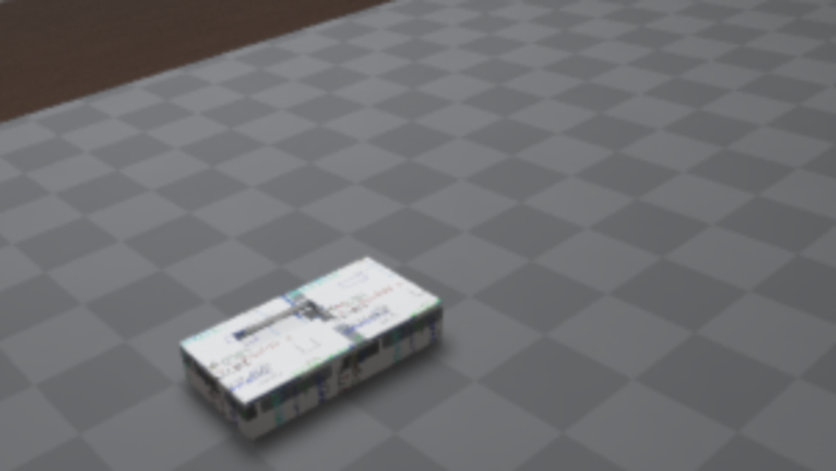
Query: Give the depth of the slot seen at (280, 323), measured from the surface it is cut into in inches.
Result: 0.2
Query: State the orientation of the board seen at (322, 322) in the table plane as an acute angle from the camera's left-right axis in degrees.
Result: 41
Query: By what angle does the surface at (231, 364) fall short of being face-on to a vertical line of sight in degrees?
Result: 0
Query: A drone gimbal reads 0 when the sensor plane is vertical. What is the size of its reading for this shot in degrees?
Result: 29
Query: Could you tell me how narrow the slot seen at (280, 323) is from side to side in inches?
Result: 0.6
